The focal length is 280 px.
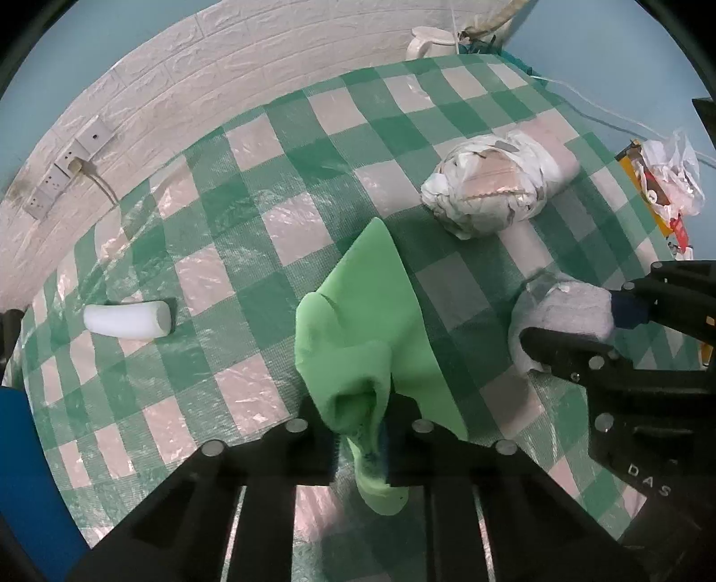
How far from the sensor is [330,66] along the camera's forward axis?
0.542 m

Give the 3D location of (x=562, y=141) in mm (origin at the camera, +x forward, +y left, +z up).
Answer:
(152, -174, 135)

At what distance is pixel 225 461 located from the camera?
0.062 meters

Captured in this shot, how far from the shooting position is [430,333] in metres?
0.133

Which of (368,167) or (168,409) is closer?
(168,409)

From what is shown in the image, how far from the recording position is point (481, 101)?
163 mm

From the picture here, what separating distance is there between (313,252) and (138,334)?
4.42 inches

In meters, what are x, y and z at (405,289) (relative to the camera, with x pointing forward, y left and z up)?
(0.134, -0.024, 0.006)

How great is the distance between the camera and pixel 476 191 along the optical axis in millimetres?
108

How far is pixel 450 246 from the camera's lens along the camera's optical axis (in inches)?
5.67

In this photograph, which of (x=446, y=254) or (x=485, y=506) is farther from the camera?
(x=446, y=254)

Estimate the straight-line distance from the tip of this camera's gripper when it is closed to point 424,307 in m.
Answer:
0.047

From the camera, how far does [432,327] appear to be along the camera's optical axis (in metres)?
0.134

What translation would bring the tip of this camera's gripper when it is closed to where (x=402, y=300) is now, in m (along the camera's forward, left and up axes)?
(0.002, -0.023, 0.035)

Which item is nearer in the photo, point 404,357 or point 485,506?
point 485,506

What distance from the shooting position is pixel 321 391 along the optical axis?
0.288 ft

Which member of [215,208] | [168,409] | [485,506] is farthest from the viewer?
[215,208]

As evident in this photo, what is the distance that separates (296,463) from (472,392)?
0.315 ft

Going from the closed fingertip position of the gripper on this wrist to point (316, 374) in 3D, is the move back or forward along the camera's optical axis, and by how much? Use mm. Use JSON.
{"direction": "back", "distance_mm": 36}

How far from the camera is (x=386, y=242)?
0.451 ft

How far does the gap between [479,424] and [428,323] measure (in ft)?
0.198

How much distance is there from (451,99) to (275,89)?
613 mm

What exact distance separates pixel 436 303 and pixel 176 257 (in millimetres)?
149

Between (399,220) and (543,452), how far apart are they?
0.515 ft

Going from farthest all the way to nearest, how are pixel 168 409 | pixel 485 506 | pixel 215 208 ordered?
pixel 215 208
pixel 168 409
pixel 485 506

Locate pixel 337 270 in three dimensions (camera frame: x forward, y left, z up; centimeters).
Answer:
(13.4, 0.9, 1.5)

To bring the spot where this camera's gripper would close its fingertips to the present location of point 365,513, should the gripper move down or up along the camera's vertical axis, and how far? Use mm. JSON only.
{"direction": "down", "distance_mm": 72}
